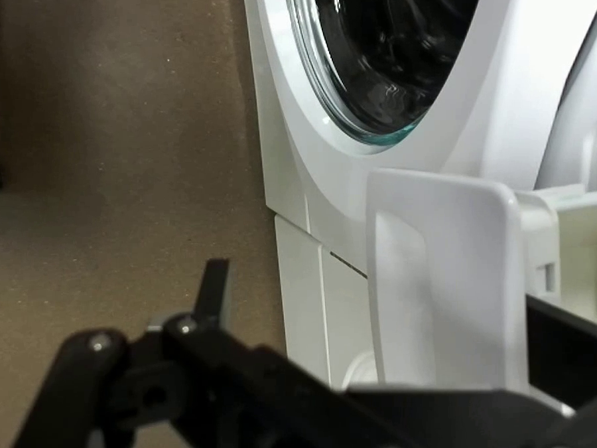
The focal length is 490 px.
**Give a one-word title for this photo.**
Laundry

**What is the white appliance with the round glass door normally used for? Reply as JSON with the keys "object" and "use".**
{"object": "washing machine", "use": "washing clothes"}

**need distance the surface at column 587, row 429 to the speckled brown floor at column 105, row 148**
857 millimeters

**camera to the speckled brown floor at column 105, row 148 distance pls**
829 millimeters

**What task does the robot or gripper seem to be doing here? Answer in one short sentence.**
It seems to be opening or closing the pull-out drawer of a white front-loading machine.

